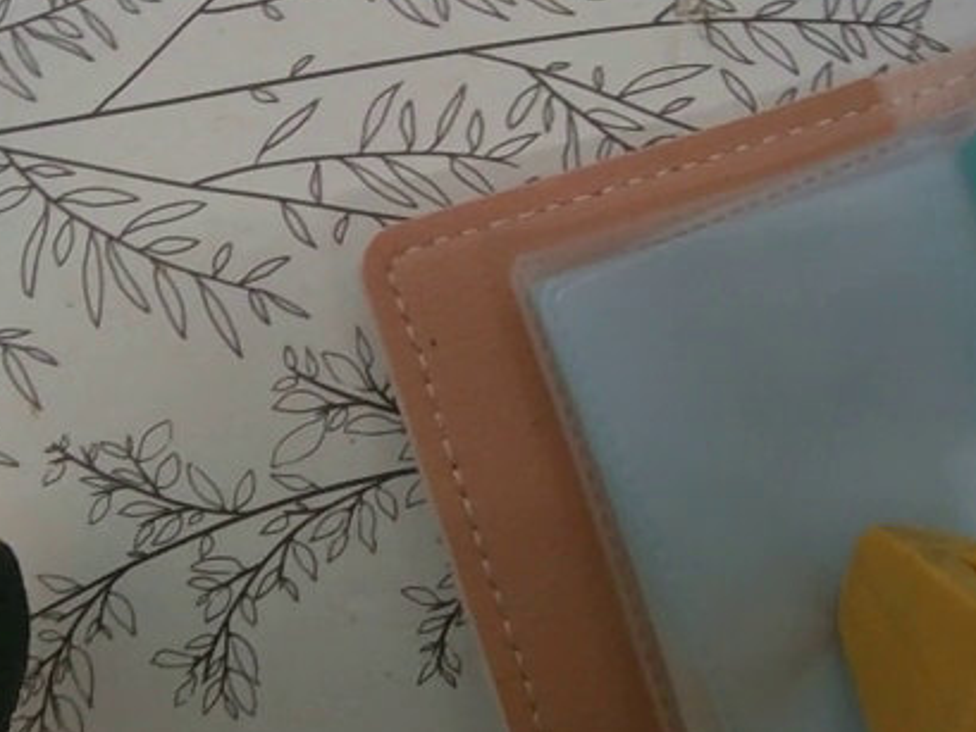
Prompt: My fingers vs the card holder located at (468, 449): how far apart, left to right? Use millimeters. No need to be exact.
Response: 4 mm to the right

Prompt: Distance from the jaw tips to the card holder located at (468, 449) along the approach axis? Use millimeters. No need to be exact.
Response: ~10 mm

